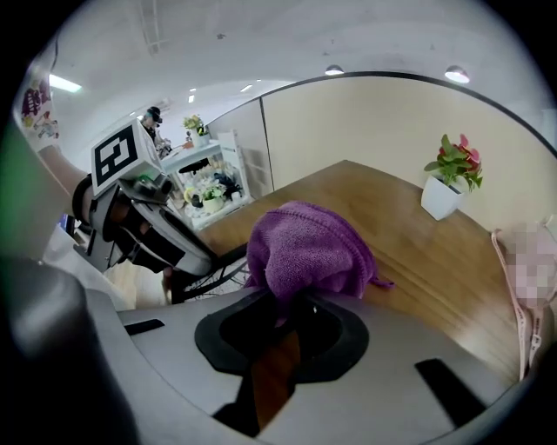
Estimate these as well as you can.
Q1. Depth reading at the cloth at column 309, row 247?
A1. 0.095 metres

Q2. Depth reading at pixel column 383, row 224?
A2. 0.177 metres

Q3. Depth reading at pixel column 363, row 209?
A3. 0.206 metres

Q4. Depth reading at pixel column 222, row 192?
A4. 0.716 metres

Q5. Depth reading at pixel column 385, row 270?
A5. 0.127 metres

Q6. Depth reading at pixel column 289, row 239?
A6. 0.096 metres

